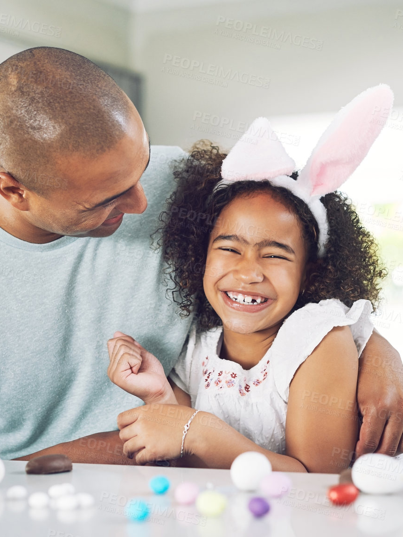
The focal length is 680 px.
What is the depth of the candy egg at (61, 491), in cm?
68.5
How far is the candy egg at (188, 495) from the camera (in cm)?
66.9
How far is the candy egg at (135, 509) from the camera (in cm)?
61.1
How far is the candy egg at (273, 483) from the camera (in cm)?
69.7
